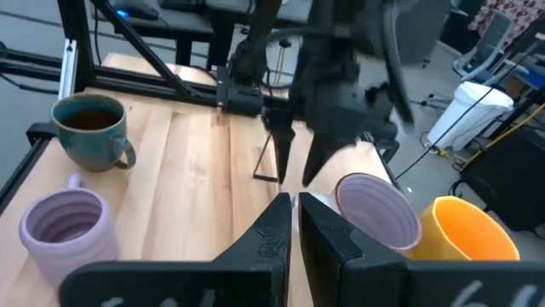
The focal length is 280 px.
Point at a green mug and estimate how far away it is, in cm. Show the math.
Location: (88, 114)
Opposite edges: (83, 93), (102, 171)
Apparent size = √((102 - 83)² + (171 - 93)²) = 80 px
Actual size ≈ 13.2 cm
Depth = focal length · actual size / apparent size = 280 · 13.2 / 80 = 46.2 cm
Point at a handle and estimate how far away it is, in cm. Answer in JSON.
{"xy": [120, 143], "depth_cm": 42.7}
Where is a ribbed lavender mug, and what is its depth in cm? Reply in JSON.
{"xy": [66, 231], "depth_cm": 35.9}
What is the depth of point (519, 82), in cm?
307.7
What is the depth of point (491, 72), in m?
2.909
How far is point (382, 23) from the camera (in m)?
0.194
